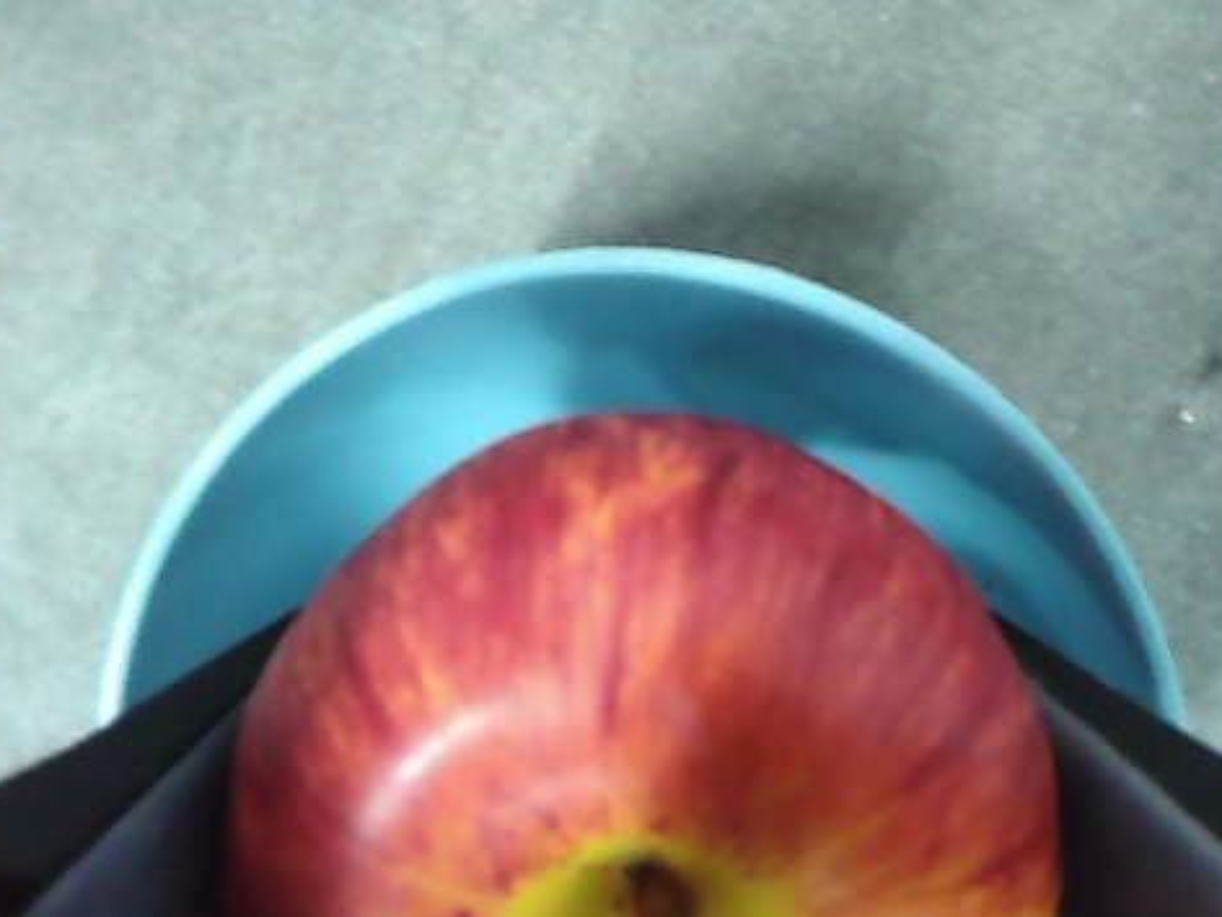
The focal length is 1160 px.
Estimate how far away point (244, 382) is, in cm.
19.0
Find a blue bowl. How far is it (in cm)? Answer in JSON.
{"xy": [506, 348], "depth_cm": 14.7}
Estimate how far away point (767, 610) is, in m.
0.083
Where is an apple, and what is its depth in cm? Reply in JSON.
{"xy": [648, 679], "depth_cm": 8.0}
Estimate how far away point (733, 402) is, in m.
0.160
